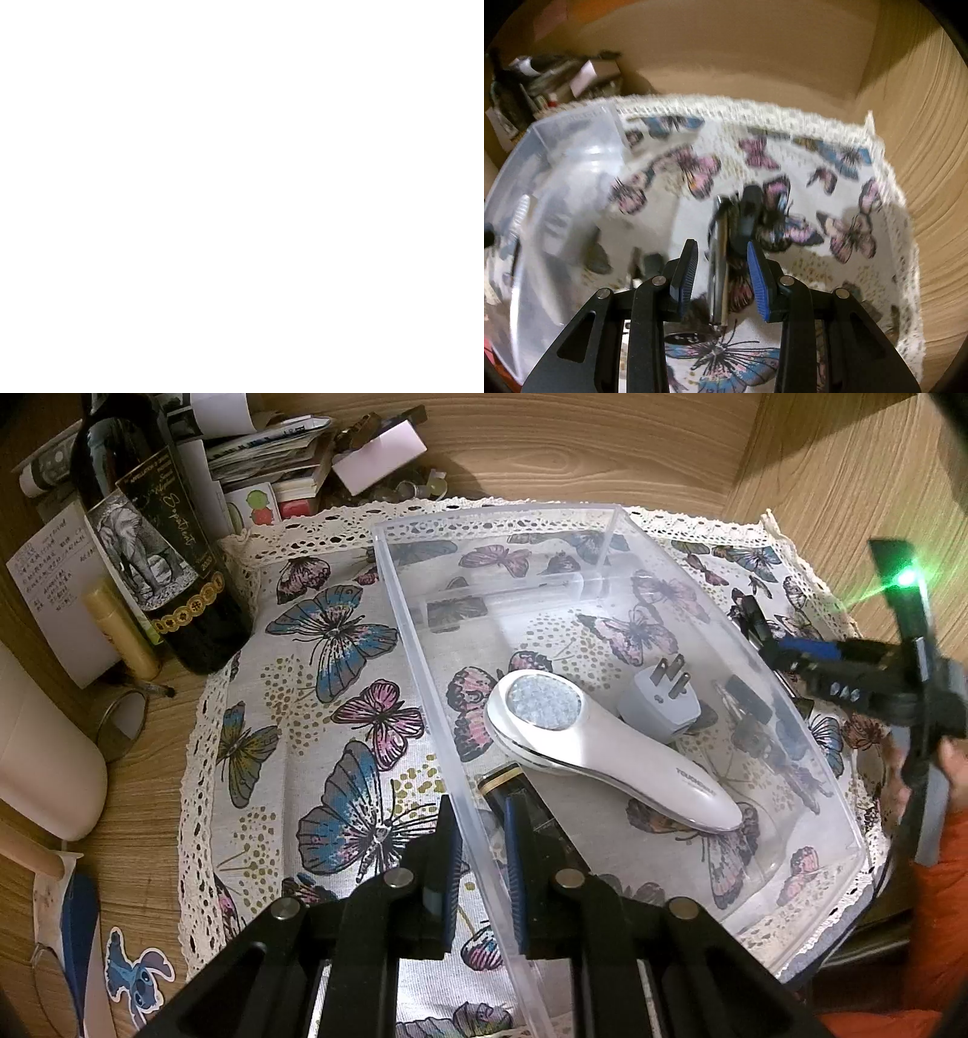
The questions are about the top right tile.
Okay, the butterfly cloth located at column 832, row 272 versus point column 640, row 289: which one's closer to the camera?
Point column 640, row 289.

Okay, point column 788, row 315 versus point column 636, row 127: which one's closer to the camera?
Point column 788, row 315.

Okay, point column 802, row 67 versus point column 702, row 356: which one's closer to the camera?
Point column 702, row 356.

